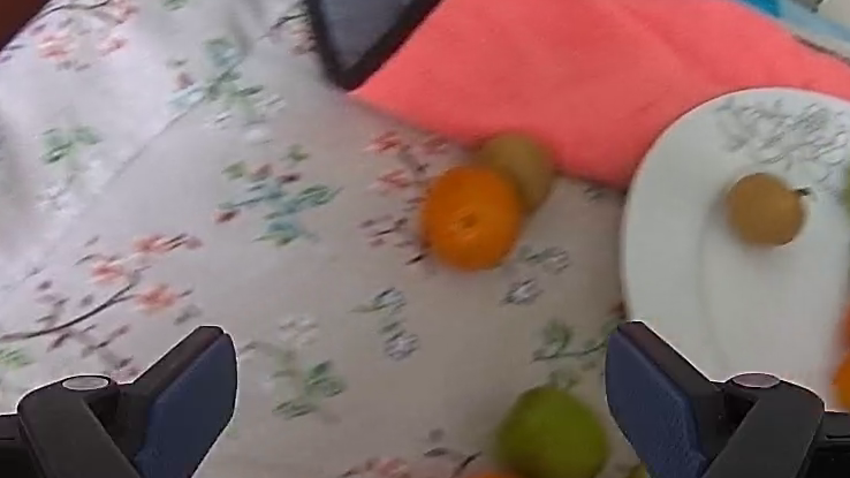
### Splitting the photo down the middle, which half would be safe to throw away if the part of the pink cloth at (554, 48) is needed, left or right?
left

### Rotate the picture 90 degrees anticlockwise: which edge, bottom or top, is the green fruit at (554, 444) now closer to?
top

